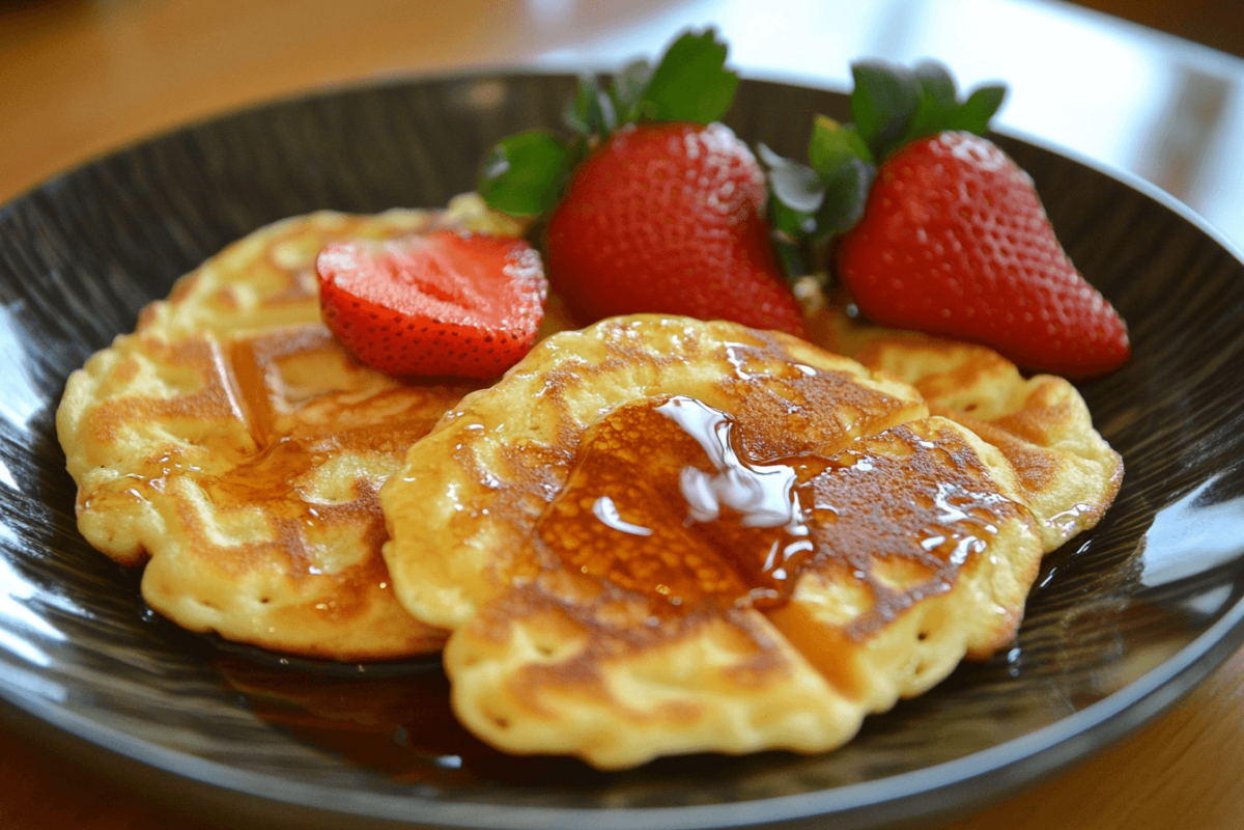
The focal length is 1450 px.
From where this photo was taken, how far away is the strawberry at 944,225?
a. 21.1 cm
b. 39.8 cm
a. 21.1 cm
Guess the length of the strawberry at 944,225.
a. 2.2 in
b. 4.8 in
a. 2.2 in
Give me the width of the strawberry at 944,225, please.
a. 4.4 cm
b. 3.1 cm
b. 3.1 cm
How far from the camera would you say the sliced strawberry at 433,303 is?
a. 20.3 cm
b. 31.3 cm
a. 20.3 cm
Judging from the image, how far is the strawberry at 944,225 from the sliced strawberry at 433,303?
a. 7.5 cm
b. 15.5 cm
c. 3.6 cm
a. 7.5 cm
